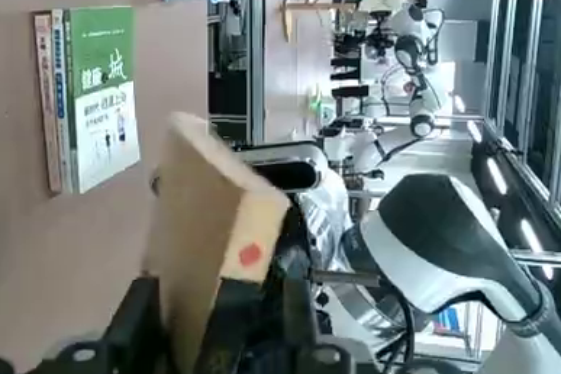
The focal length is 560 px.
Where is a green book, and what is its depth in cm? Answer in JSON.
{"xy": [99, 34], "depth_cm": 75.4}
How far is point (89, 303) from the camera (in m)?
0.845
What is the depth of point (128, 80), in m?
0.839
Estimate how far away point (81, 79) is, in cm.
71.7
